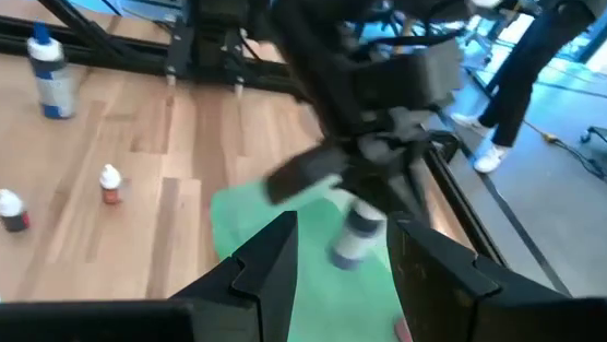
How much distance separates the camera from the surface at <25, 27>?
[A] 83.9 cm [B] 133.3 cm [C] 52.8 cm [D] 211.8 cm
[C] 52.8 cm

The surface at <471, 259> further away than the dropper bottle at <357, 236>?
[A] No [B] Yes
[A] No

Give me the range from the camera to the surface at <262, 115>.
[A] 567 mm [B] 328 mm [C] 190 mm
[A] 567 mm

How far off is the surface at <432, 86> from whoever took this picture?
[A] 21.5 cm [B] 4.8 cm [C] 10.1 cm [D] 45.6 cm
[A] 21.5 cm

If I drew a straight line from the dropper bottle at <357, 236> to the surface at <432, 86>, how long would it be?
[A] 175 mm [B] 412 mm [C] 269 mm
[A] 175 mm

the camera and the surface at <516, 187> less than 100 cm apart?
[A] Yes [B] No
[B] No

